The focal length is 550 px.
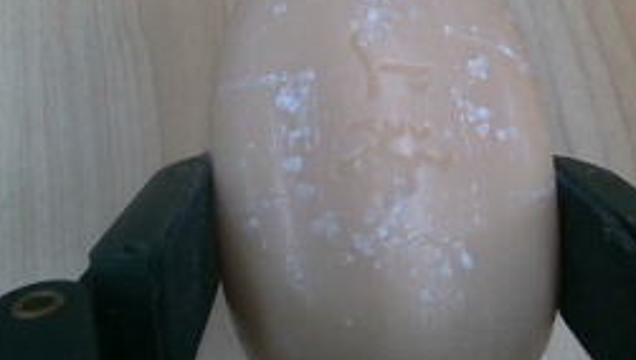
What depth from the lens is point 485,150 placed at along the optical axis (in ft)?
0.252

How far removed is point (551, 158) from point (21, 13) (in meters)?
0.135

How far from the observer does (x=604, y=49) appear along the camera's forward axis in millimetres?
137

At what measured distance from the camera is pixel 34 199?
0.134 meters

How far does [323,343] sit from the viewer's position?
7.5 centimetres

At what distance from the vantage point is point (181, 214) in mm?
75

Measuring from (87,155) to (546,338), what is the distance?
0.109m

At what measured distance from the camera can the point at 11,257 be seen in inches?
5.16

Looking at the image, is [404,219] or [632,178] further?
[632,178]

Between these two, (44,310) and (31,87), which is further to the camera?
(31,87)

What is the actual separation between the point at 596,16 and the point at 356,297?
0.111 metres

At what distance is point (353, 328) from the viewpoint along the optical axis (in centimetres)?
7.4

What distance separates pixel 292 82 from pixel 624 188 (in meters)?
0.052

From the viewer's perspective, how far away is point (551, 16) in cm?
14.0

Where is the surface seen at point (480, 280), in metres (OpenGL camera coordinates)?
(0.022, -0.014, -0.074)

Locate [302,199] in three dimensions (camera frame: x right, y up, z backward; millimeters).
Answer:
(-2, -3, -76)

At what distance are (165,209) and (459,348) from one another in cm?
4.4

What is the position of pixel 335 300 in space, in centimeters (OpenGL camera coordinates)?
(0.2, -1.6, -7.4)

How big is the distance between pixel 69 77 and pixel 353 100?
0.309ft

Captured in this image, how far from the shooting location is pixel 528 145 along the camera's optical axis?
0.079m

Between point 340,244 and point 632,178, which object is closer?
point 340,244
